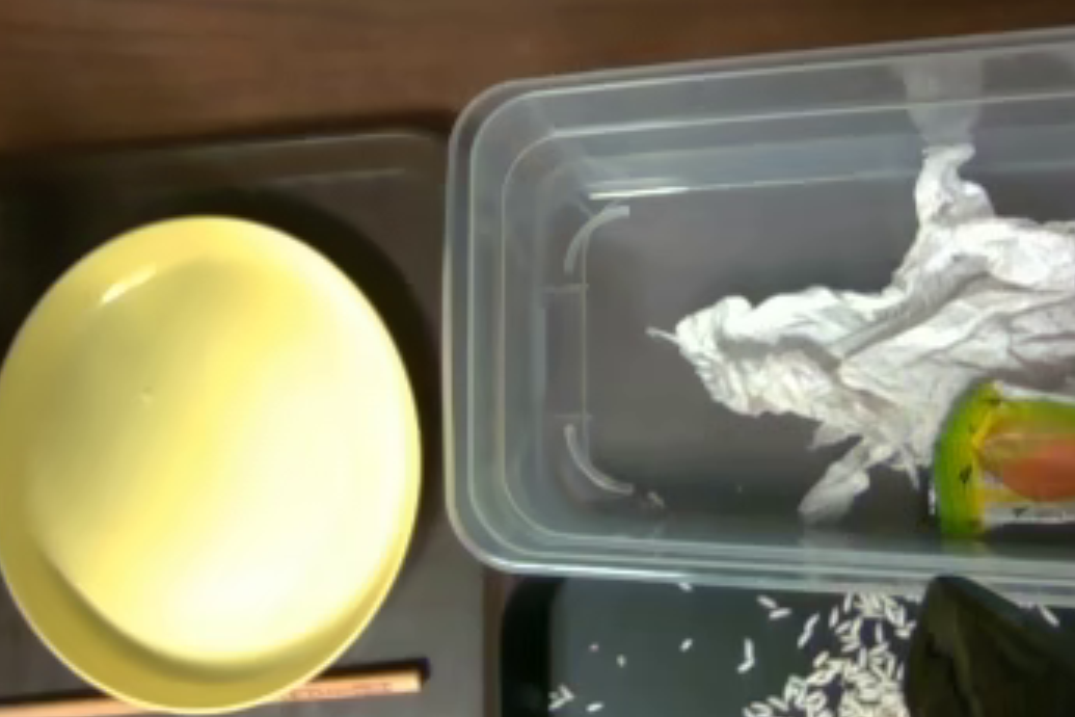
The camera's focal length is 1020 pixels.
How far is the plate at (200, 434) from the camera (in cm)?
38.7
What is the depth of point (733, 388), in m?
0.333
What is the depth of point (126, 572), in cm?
40.6
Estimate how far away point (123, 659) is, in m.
0.395
